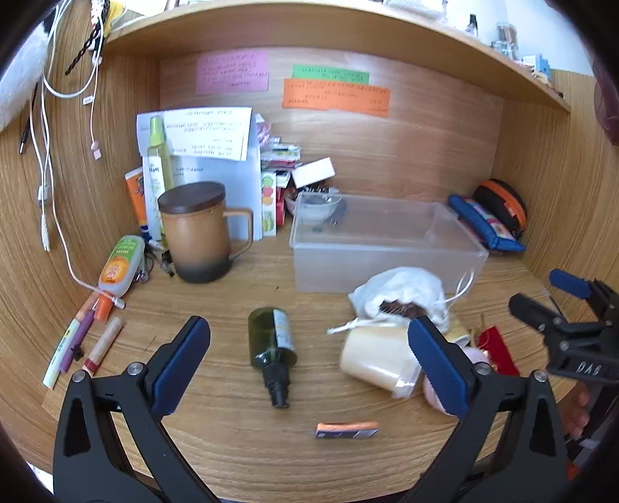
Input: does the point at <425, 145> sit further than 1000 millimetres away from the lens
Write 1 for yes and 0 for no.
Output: 0
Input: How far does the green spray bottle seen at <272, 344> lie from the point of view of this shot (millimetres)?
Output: The depth is 184 millimetres.
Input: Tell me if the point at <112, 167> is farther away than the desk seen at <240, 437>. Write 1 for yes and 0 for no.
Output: 1
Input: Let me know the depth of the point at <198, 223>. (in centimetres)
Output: About 24.7 centimetres.
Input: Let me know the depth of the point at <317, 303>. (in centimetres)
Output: Depth: 28.1 centimetres.
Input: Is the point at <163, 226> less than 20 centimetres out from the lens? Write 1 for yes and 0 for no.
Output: 0
